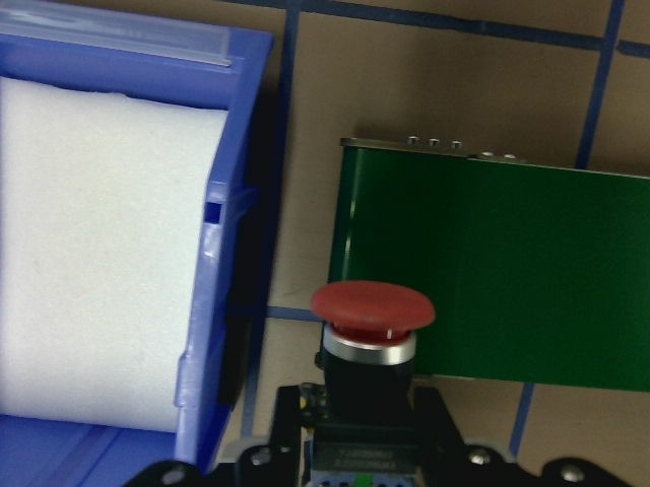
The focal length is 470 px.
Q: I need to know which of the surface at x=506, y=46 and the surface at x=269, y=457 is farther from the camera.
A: the surface at x=506, y=46
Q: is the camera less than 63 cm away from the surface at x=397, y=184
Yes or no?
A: yes
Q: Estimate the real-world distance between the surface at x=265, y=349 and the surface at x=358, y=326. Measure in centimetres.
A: 27.5 cm
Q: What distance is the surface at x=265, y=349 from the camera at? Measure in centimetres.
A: 39.6 cm
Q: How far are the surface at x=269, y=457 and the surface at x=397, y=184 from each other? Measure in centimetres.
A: 21.8 cm
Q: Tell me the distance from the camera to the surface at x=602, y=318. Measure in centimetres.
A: 32.3 cm
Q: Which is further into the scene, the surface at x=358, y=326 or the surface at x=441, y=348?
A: the surface at x=441, y=348
